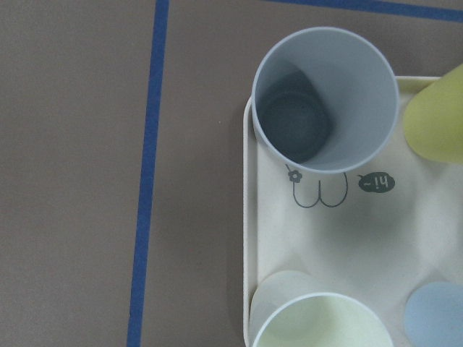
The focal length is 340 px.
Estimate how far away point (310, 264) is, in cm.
25.4
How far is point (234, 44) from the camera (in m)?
0.256
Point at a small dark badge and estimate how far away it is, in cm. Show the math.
Location: (377, 182)
Endpoints: (359, 182), (394, 182)
Size in the image = 394 - 359 = 35 px
Real size ~ 2.8 cm
Depth = focal length * real size / size in the image = 340 * 2.8 / 35 = 27.2 cm
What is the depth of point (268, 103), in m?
0.251
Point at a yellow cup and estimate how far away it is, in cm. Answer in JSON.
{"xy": [432, 115], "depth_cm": 21.4}
